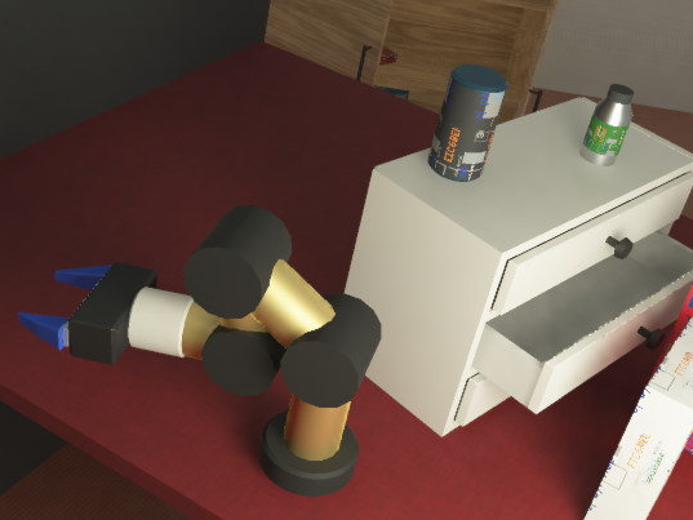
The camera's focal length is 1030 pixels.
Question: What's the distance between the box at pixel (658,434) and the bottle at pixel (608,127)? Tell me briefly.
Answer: Estimated: 40.8 centimetres.

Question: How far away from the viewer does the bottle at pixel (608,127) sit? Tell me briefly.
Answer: Roughly 126.8 centimetres.

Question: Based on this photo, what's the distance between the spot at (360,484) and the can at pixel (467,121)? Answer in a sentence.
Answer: I'd say 42.1 centimetres.

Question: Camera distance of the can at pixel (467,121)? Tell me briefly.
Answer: Looks like 114.5 centimetres.

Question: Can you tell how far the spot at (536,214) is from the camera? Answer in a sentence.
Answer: The depth is 116.2 centimetres.

